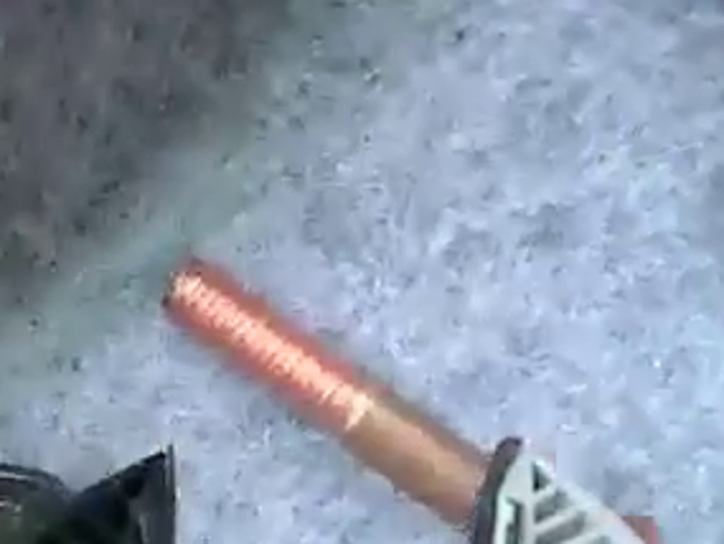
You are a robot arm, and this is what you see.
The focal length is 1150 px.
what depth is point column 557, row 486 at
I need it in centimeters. Approximately 12 cm.
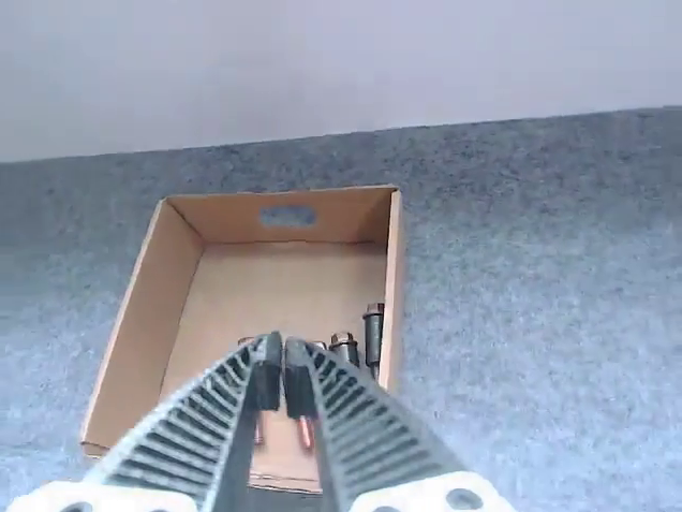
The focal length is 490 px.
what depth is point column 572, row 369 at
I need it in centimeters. Approximately 32 cm.
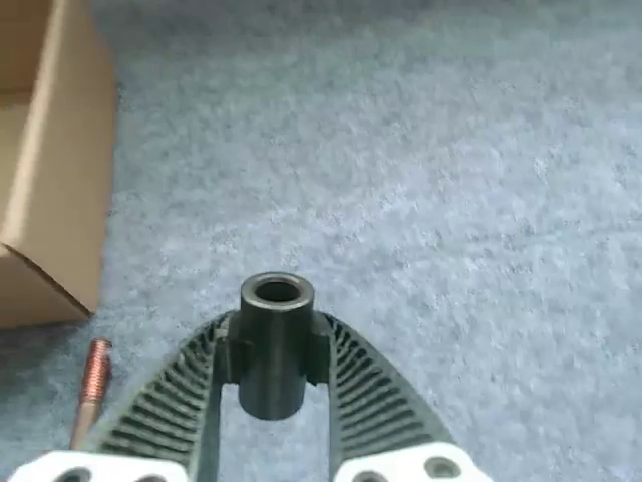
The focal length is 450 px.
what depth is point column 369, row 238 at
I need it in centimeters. Approximately 24 cm.
